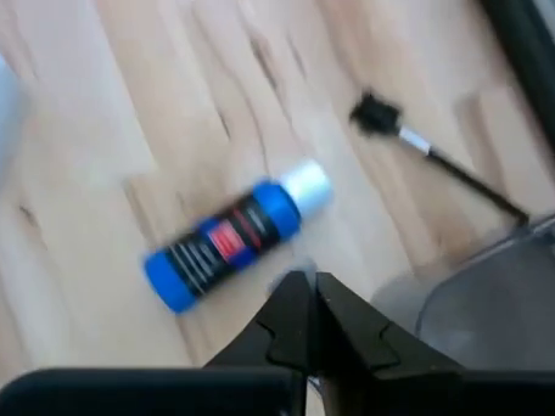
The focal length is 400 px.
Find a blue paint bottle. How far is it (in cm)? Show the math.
Position in the image: (225, 243)
Edges: (156, 290), (326, 177)
Size in the image = √((326 − 156)² + (290 − 177)²) = 204 px
True size ≈ 9.9 cm
Depth = focal length × true size / size in the image = 400 × 9.9 / 204 = 19.4 cm
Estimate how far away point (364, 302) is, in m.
0.082
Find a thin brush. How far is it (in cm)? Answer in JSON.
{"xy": [376, 114], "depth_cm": 23.3}
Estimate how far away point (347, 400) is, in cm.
7.0
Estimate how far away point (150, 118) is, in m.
0.224
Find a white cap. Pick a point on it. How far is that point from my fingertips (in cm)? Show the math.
Where the fingertips would meet: at (310, 287), depth ≈ 10.9 cm
White cap: at (306, 184), depth ≈ 19.8 cm
Ahead = object depth − fingertip depth = 19.8 − 10.9 = 8.9 cm
Right of the fingertips ≈ 0.6 cm
Down from the fingertips ≈ -3.7 cm
Total distance = √(ahead² + right² + down²) = √(8.9² + 0.6² + (-3.7)²) = 9.7 cm
